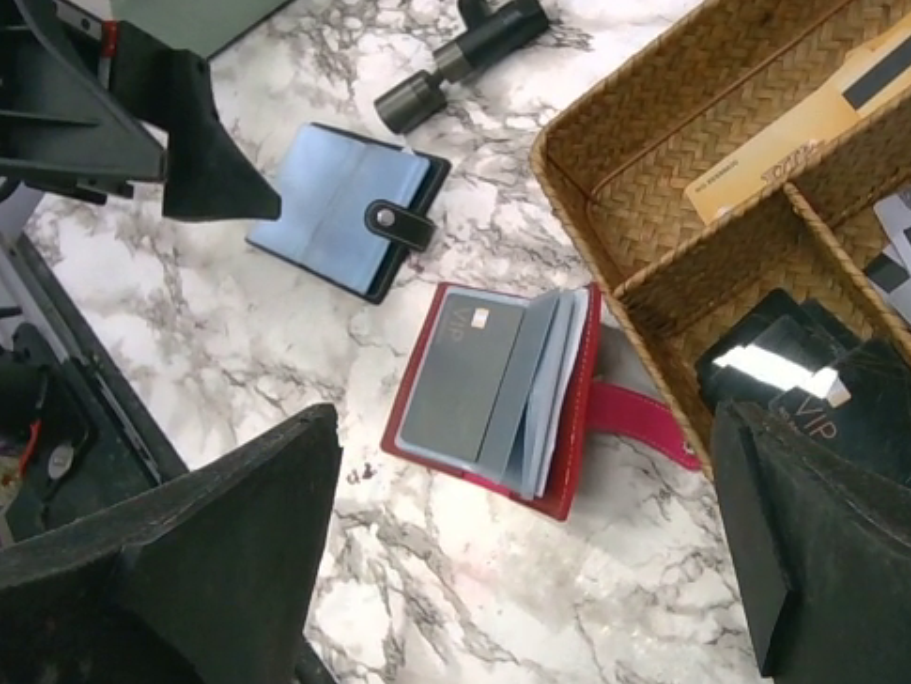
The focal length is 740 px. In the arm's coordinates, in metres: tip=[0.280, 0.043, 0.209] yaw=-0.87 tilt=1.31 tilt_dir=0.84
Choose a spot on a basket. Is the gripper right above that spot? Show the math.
Basket: at (617, 158)
Spot straight below the gripper: (766, 532)
Gap right in the image ≈ -0.053 m
Gap up in the image ≈ 0.196 m
Image right, in the arm's axes = (cos(yaw), sin(yaw)) = (cos(-0.87), sin(-0.87)) = (0.645, -0.764)
Image up, in the arm's axes = (-sin(yaw), cos(yaw)) = (0.764, 0.645)
Move = gap right × image right + gap up × image up = -0.053 × (0.645, -0.764) + 0.196 × (0.764, 0.645) = (0.116, 0.167) m
Target = tip + move = (0.280, 0.043) + (0.116, 0.167) = (0.396, 0.210) m
Length of the move = √(0.116² + 0.167²) = 0.203 m
Lined up (within 0.02 m)? 0.203 ≥ 0.02, so no
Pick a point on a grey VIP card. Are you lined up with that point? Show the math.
Grey VIP card: at (470, 346)
Spot straight below the gripper: (766, 532)
Gap right in the image ≈ -0.145 m
Gap up in the image ≈ 0.107 m
Image right, in the arm's axes = (cos(yaw), sin(yaw)) = (cos(-0.87), sin(-0.87)) = (0.645, -0.764)
Image up, in the arm's axes = (-sin(yaw), cos(yaw)) = (0.764, 0.645)
Move = gap right × image right + gap up × image up = -0.145 × (0.645, -0.764) + 0.107 × (0.764, 0.645) = (-0.012, 0.180) m
Target = tip + move = (0.280, 0.043) + (-0.012, 0.180) = (0.268, 0.223) m
Length of the move = √((-0.012)² + 0.180²) = 0.180 m
Lined up (within 0.02 m)? 0.180 ≥ 0.02, so no
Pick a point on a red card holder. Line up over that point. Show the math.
Red card holder: at (596, 404)
Spot straight below the gripper: (766, 532)
Gap right in the image ≈ -0.067 m
Gap up in the image ≈ 0.060 m
Image right, in the arm's axes = (cos(yaw), sin(yaw)) = (cos(-0.87), sin(-0.87)) = (0.645, -0.764)
Image up, in the arm's axes = (-sin(yaw), cos(yaw)) = (0.764, 0.645)
Move = gap right × image right + gap up × image up = -0.067 × (0.645, -0.764) + 0.060 × (0.764, 0.645) = (0.003, 0.090) m
Target = tip + move = (0.280, 0.043) + (0.003, 0.090) = (0.283, 0.133) m
Length of the move = √(0.003² + 0.090²) = 0.090 m
Lined up before the move (within 0.02 m)? 0.090 ≥ 0.02, so no
